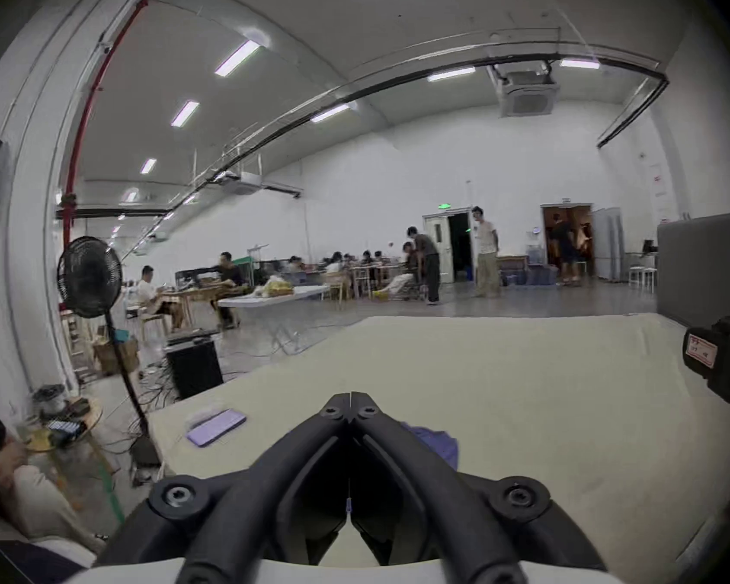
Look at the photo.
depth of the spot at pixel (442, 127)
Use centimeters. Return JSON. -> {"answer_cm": 614.7}
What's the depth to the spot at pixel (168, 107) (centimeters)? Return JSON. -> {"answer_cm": 354.0}
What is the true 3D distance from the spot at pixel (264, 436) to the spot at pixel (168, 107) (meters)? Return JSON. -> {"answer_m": 7.333}
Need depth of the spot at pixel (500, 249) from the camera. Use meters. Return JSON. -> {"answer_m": 6.119}
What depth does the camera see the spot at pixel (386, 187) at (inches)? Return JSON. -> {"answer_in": 288.3}
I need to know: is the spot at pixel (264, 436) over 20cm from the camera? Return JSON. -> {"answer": true}
